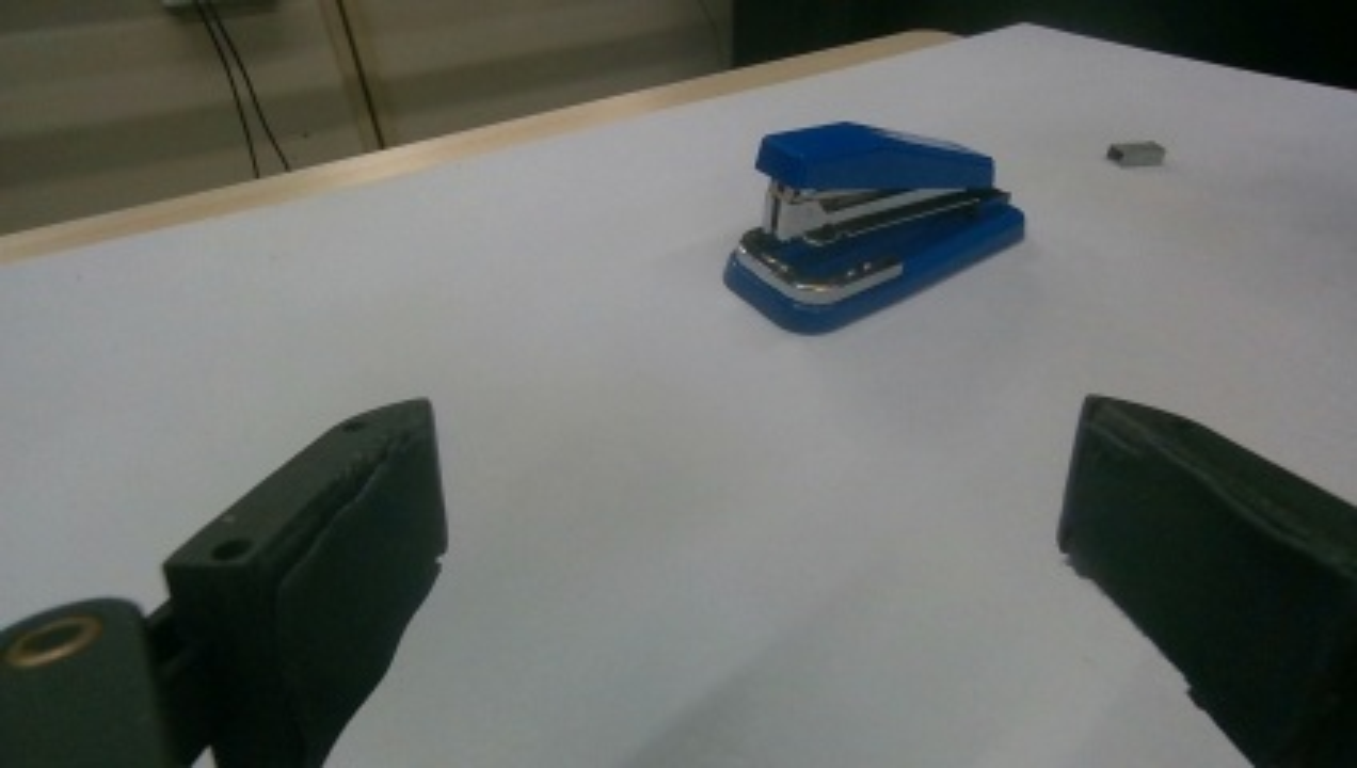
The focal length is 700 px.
Prompt: So how far away from us is the stapler at pixel [872, 222] in this picture? Roughly is fine. Tell me briefly.
Response: Around 26 centimetres.

Prompt: Can u tell how long the stapler at pixel [872, 222] is
Roughly is fine. Tell me briefly.
Response: Roughly 11 centimetres at its longest.

Prompt: i need the depth for the staples at pixel [1137, 152]
Roughly is fine. Answer in a sentence.
Response: I'd say 36 centimetres.

Prompt: gripper aperture needed for the stapler at pixel [872, 222]? Roughly is fine. Answer in a sentence.
Response: My estimate is 7 centimetres.

Prompt: What distance is there between the staples at pixel [1137, 152] and the stapler at pixel [872, 222]? Roughly is fine. Tell me briefly.
Response: Somewhere around 20 centimetres.

